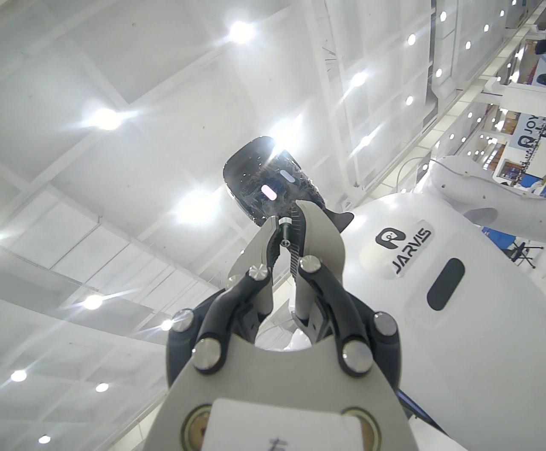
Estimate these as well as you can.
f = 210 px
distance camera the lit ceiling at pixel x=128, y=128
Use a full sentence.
From the viewpoint of this photo, the lit ceiling at pixel x=128, y=128 is 217.5 centimetres away.
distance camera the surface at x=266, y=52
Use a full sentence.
From the viewpoint of this photo, the surface at x=266, y=52 is 239.4 centimetres away.
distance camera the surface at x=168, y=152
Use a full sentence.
From the viewpoint of this photo, the surface at x=168, y=152 is 247.0 centimetres away.
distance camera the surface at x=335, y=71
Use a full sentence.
From the viewpoint of this photo, the surface at x=335, y=71 is 298.4 centimetres away.
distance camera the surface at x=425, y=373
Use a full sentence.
From the viewpoint of this photo, the surface at x=425, y=373 is 20.7 centimetres away.
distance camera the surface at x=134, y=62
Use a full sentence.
From the viewpoint of this photo, the surface at x=134, y=62 is 191.3 centimetres away.
